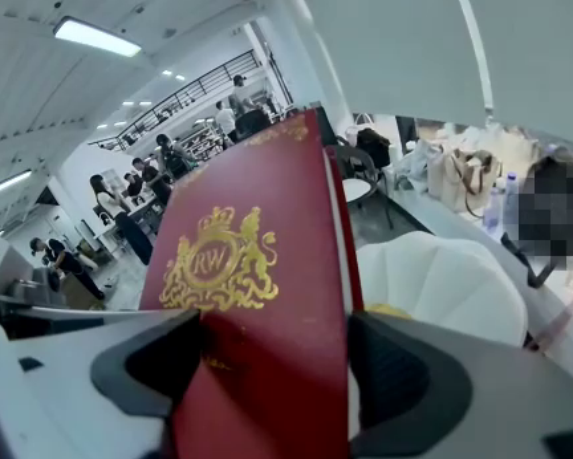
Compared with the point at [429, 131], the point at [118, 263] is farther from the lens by 233.1 centimetres.
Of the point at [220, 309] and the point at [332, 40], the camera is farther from the point at [332, 40].
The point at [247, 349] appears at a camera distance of 8.0 centimetres.
